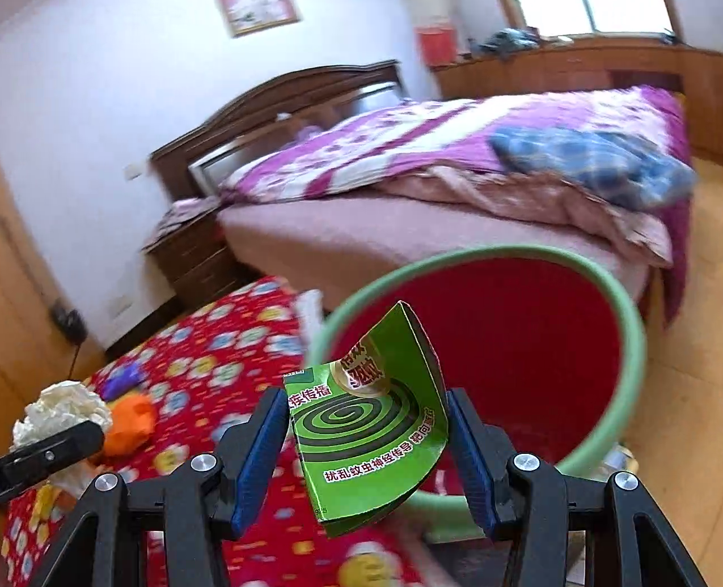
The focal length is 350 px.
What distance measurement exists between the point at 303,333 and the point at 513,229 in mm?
396

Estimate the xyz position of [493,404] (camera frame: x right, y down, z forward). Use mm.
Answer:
(159, 134, 387)

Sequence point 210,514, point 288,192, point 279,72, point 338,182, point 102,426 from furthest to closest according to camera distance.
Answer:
point 279,72 > point 288,192 > point 338,182 > point 102,426 > point 210,514

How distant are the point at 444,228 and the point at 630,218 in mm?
361

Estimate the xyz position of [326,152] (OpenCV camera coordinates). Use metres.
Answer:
(-0.188, -0.757, 1.777)

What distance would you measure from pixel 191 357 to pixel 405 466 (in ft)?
1.279

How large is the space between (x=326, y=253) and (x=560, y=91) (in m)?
2.483

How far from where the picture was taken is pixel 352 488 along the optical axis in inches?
3.27

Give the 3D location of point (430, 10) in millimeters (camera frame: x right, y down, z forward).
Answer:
(626, -2666, 2447)

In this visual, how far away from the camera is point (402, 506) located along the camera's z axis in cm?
16.2

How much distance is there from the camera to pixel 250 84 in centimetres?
199.0

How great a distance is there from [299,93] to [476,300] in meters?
2.393

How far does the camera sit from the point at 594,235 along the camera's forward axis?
0.450 metres

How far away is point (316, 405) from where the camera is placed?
11.3 cm

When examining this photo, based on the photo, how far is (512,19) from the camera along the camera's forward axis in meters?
2.216

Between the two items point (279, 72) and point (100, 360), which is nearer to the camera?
point (100, 360)

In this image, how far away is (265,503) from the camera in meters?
0.198

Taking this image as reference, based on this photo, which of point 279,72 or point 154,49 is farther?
point 279,72

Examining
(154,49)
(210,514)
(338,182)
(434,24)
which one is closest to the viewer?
(210,514)

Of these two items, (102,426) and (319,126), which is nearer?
(102,426)

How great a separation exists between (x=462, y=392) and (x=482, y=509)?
4.4 cm

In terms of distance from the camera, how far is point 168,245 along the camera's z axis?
1.654 m

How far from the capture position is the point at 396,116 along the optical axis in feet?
6.788
